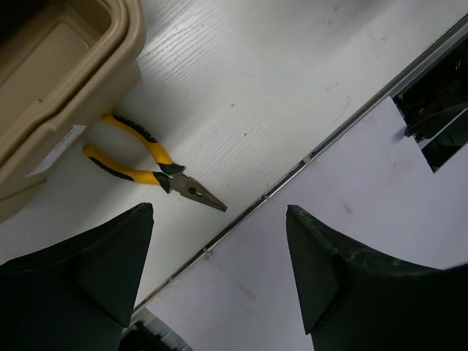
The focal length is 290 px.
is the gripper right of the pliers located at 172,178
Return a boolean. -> True
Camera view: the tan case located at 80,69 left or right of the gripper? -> left
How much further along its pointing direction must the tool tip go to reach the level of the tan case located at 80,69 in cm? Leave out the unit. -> 3.7
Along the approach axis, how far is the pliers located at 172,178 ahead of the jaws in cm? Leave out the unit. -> 11.3
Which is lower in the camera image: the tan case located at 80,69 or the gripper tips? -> The gripper tips
